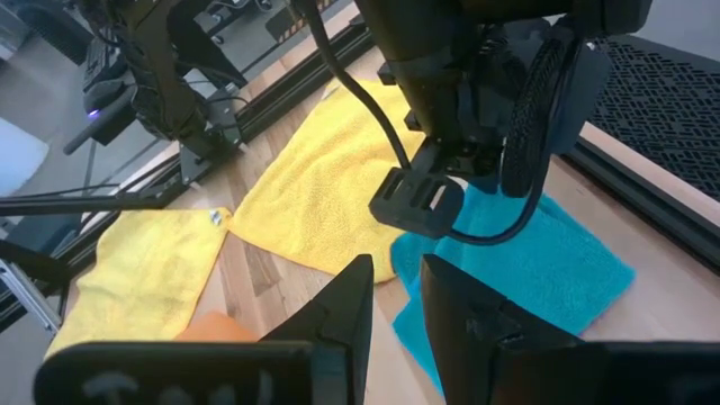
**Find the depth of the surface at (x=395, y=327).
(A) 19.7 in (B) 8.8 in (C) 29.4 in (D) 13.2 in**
D

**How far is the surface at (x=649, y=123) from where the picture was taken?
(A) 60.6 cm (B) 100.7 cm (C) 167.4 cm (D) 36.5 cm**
A

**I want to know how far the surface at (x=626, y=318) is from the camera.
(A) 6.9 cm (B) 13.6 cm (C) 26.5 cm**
C

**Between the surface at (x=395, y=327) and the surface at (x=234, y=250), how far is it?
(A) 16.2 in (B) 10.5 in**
B

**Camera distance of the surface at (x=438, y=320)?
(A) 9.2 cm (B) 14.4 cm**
A

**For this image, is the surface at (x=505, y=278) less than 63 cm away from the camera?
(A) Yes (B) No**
A

